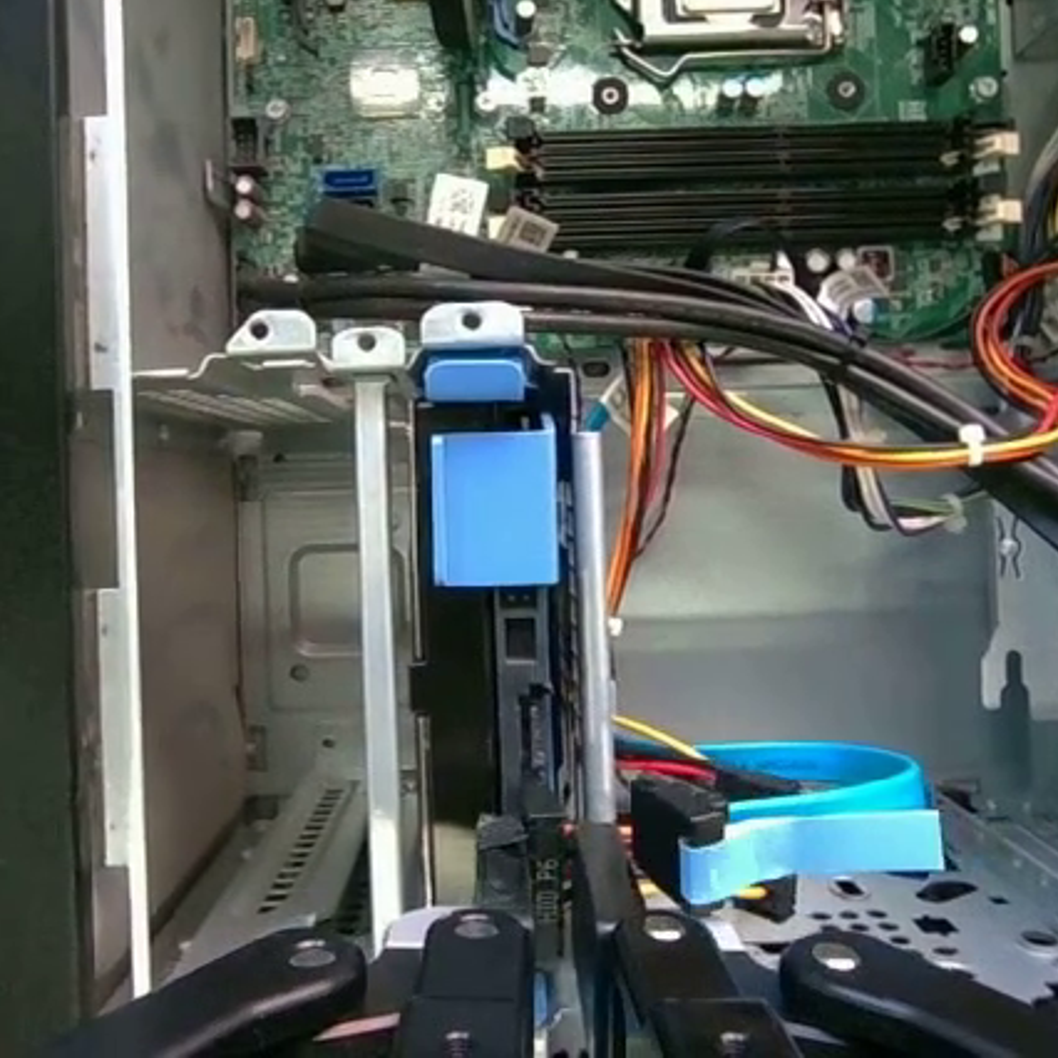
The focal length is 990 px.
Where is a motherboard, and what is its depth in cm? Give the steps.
Location: (609, 63)
Opposite edges: (229, 103), (1002, 103)
Size in the image = 1002 − 229 = 773 px
Physical size ≈ 24.4 cm
Depth = focal length × physical size ÷ size in the image = 990 × 24.4 ÷ 773 = 31.2 cm
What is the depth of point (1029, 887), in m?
0.245
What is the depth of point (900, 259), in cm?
30.6
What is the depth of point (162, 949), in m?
0.201
